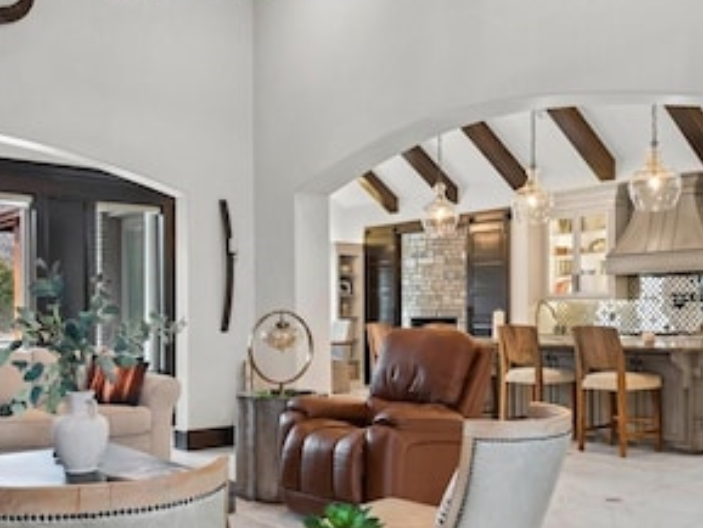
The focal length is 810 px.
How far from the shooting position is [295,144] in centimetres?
659

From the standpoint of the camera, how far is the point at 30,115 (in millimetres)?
5791

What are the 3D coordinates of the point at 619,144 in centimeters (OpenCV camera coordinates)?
(274, -121, 857)

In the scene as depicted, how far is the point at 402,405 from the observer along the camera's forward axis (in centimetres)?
435

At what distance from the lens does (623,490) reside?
5.23 metres

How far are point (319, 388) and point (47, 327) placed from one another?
3517mm

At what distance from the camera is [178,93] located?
21.7ft

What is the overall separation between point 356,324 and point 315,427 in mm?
7856

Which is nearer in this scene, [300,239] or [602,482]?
[602,482]

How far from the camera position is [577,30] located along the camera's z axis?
463 centimetres

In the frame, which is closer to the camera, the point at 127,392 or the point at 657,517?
the point at 657,517

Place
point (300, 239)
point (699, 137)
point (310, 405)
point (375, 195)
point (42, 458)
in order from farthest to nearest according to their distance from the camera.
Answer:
point (375, 195), point (699, 137), point (300, 239), point (310, 405), point (42, 458)

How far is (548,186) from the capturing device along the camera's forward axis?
9407 millimetres

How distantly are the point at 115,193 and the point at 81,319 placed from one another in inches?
234

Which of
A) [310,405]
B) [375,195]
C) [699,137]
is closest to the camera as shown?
[310,405]

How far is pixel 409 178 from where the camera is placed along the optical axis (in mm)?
10897

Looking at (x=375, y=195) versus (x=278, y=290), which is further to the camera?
(x=375, y=195)

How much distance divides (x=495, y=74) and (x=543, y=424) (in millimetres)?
3167

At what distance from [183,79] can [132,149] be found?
778mm

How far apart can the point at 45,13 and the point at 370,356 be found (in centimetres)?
637

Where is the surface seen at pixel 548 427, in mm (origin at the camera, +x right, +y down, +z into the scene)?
(571, 480, 2359)

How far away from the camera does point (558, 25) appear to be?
4.73 meters

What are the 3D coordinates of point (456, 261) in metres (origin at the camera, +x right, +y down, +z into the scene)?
(1.35, -0.01, 10.62)
